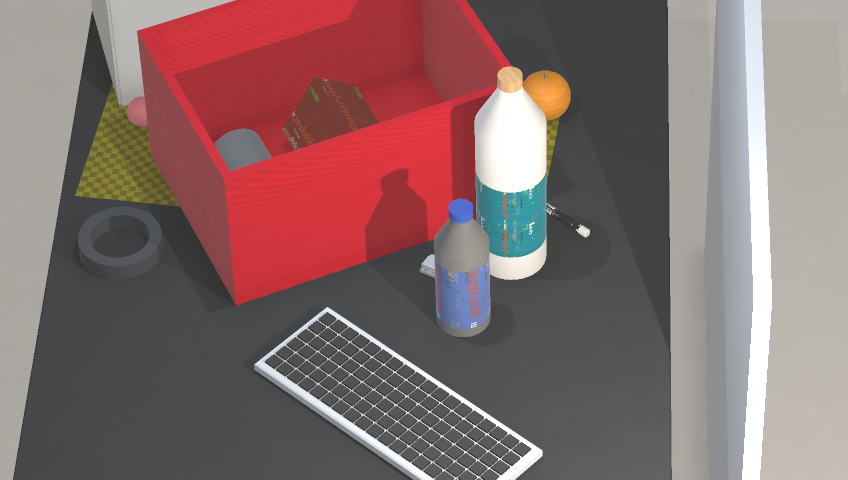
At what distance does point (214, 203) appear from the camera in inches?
165.62

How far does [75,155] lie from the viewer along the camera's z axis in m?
4.472

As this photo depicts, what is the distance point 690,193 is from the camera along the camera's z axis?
17.761 feet

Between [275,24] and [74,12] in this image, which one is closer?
[275,24]

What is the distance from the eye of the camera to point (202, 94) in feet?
14.488

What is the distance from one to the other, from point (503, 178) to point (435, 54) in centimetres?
37.4

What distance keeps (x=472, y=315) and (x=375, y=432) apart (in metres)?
0.210

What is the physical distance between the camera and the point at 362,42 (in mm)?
4475

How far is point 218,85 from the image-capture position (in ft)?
14.492

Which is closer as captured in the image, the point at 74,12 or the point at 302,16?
the point at 302,16

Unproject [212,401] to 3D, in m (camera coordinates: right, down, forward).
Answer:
(-0.259, 0.198, 4.162)

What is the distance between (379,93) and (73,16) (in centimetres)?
133.6

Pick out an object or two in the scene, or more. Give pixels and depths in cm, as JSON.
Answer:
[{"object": "ball", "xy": [137, 111], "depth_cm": 447.9}, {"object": "bottle", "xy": [512, 178], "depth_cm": 416.5}]

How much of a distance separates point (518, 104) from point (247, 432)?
51.5 cm

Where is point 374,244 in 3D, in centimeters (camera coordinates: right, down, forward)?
(-6.3, 0.6, 430.6)

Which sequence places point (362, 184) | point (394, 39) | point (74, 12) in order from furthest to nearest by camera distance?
point (74, 12)
point (394, 39)
point (362, 184)

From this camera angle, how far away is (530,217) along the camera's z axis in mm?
4223

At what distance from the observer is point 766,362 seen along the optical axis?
3774 millimetres
